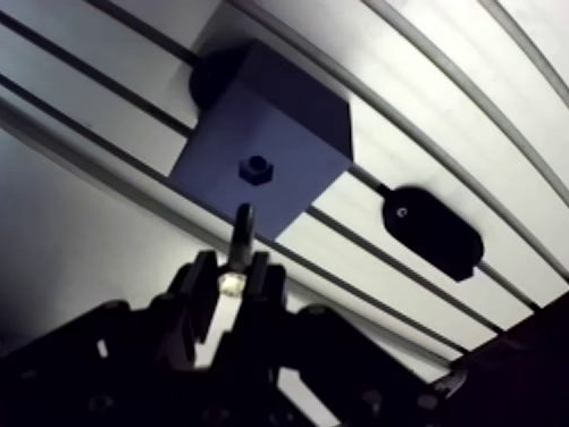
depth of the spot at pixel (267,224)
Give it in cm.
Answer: about 25.5 cm
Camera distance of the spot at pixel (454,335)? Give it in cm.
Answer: about 42.9 cm
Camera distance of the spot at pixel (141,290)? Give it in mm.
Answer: about 404 mm
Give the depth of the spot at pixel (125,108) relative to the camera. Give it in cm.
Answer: about 29.2 cm
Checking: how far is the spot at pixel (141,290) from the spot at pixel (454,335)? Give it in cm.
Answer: about 32.8 cm
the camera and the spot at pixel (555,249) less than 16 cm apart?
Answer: no
